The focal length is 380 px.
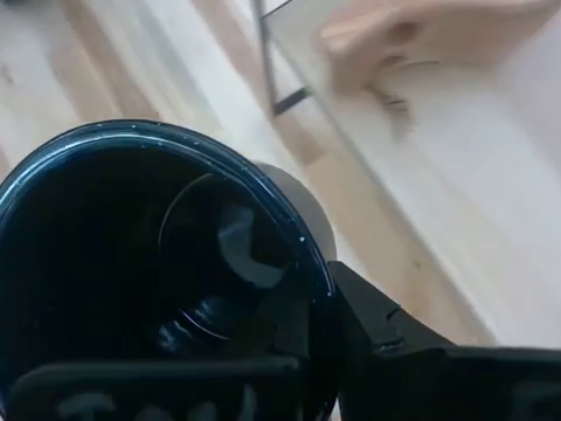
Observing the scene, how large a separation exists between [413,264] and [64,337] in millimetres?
325

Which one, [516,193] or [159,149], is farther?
[516,193]

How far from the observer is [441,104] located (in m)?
0.246

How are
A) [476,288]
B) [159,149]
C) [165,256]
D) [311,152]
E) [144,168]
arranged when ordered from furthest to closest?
[311,152]
[476,288]
[165,256]
[144,168]
[159,149]

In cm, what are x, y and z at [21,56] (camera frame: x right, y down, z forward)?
(-30.9, -18.3, 44.0)

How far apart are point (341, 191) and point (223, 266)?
255mm

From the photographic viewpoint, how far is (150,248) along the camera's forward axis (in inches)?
6.10

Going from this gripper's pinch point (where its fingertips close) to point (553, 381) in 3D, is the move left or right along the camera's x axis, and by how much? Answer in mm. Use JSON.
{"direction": "right", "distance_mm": 17}

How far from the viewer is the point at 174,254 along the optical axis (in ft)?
0.518

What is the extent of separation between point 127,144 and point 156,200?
0.190 ft

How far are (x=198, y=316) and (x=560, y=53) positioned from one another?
0.907 ft

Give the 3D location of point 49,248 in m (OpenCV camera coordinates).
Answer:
(-0.076, 0.012, 0.121)

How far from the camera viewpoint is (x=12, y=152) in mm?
420

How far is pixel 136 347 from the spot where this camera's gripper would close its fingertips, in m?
0.078

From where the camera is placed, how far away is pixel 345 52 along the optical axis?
0.639ft

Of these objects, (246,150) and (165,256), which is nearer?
(165,256)

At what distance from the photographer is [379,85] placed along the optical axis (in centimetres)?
25.0

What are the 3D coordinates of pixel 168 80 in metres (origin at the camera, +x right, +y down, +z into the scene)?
(-0.127, -0.147, 0.425)

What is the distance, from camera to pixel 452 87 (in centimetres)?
24.7

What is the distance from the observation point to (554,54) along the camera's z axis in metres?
0.248

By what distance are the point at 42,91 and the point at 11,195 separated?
0.413 m

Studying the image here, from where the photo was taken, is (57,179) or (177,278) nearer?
(57,179)

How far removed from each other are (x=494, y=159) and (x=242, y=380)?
0.251 m

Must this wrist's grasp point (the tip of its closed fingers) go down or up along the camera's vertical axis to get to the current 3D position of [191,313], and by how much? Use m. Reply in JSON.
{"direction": "down", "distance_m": 0.024}

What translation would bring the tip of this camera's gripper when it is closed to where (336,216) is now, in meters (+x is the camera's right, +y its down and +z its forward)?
(0.048, -0.012, 0.281)

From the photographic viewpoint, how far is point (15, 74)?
43.7 centimetres

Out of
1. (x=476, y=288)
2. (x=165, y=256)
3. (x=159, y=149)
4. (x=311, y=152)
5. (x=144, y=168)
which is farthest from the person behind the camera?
(x=311, y=152)
